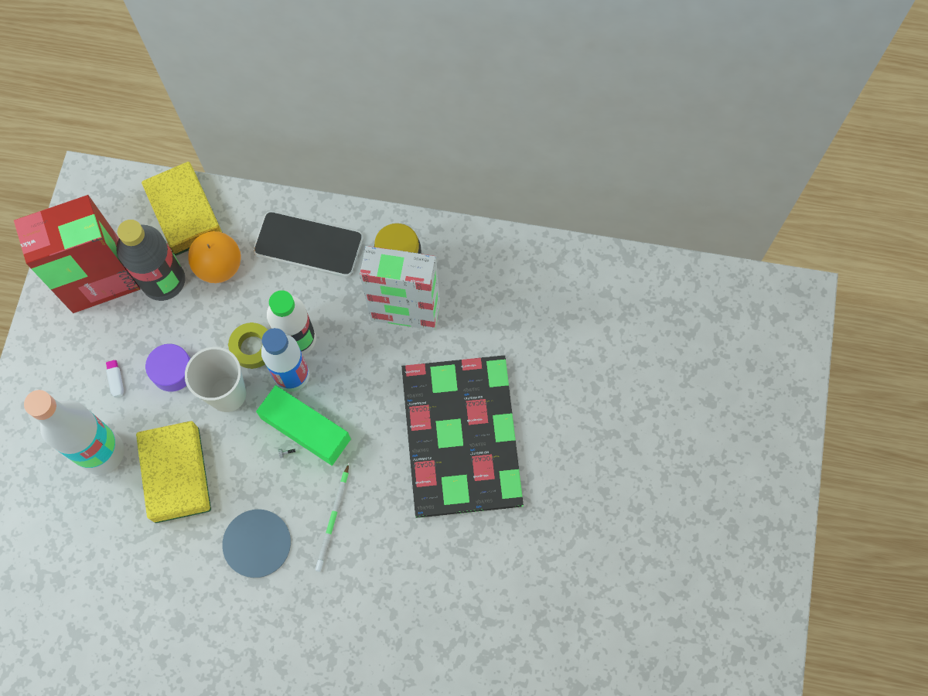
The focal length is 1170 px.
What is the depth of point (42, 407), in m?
1.29
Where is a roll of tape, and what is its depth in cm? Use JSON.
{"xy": [238, 340], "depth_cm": 154.1}
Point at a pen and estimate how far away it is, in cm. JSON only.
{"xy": [332, 519], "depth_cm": 147.6}
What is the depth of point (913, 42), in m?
2.56
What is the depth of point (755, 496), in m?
1.49
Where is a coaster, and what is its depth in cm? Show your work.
Location: (256, 543)
Edges: (223, 543), (290, 543)
Size in pixels = 290 − 223 = 67 px
Physical size ≈ 8.5 cm
Depth = focal length × physical size / size in pixels = 1170 × 8.5 / 67 = 148.4 cm
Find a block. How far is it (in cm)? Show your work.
Location: (303, 425)
Edges: (264, 399), (342, 450)
Size in pixels = √((342 − 264)² + (450 − 399)²) = 93 px
Physical size ≈ 12.0 cm
Depth = focal length × physical size / size in pixels = 1170 × 12.0 / 93 = 151.0 cm
